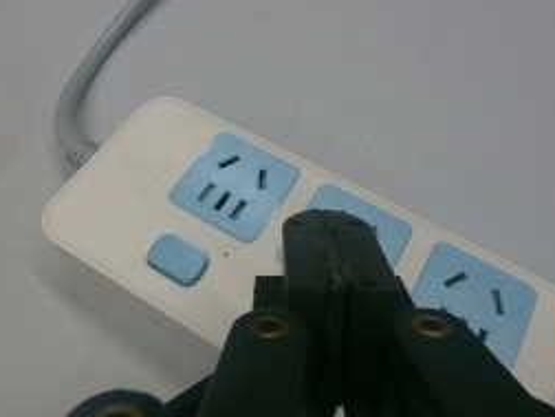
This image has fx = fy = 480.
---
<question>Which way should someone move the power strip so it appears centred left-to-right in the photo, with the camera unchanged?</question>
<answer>Right.</answer>
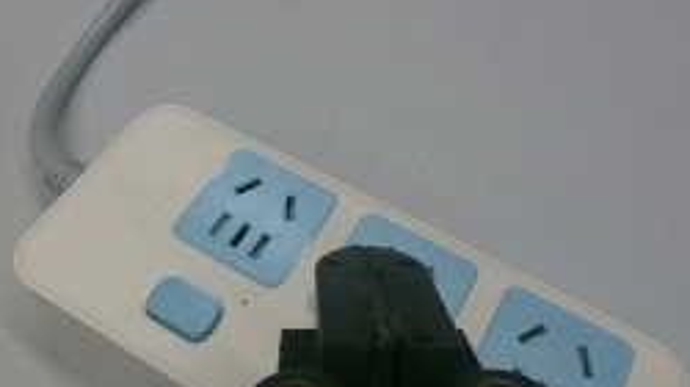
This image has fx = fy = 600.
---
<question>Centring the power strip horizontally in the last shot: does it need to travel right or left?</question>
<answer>Right.</answer>
